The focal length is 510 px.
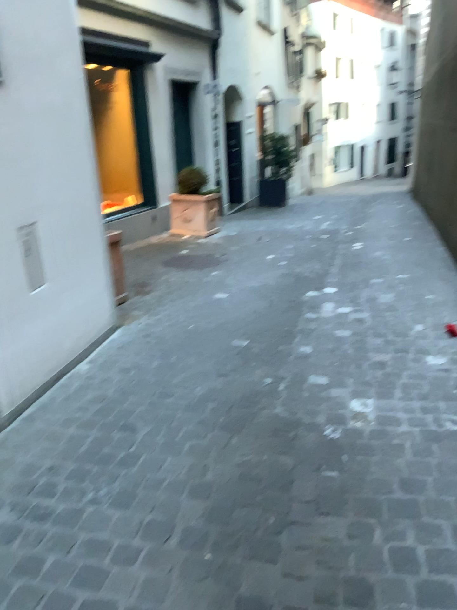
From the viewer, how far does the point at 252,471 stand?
1.96 meters

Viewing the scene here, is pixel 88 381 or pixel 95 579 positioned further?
pixel 88 381

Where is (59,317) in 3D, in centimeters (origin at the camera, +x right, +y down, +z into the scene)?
(-91, 10, 276)

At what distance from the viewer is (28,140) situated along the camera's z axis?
8.02 ft

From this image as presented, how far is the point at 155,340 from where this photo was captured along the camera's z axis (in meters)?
3.28

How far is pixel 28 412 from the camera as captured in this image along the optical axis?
239cm

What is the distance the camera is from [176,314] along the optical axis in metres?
3.79

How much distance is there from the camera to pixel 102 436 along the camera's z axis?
2.18 meters

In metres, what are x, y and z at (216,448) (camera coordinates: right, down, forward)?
(-0.05, 0.62, 2.11)

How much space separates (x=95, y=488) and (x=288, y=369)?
1.32 meters

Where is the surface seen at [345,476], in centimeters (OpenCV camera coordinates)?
(44, 67, 191)

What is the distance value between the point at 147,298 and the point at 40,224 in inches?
68.4

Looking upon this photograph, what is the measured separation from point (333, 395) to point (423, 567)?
1.10 meters

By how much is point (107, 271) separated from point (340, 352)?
5.63 feet

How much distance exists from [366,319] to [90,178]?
2079 mm

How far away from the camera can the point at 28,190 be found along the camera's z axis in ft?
8.02

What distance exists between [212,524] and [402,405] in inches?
46.1

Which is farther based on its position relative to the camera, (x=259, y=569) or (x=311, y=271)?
(x=311, y=271)

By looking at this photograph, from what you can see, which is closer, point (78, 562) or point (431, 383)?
point (78, 562)

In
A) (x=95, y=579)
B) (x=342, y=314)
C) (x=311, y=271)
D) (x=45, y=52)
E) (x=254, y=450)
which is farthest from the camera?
(x=311, y=271)

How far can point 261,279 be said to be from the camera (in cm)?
473

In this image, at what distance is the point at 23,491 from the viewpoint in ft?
6.07

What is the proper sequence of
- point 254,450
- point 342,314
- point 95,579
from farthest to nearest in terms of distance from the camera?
point 342,314
point 254,450
point 95,579
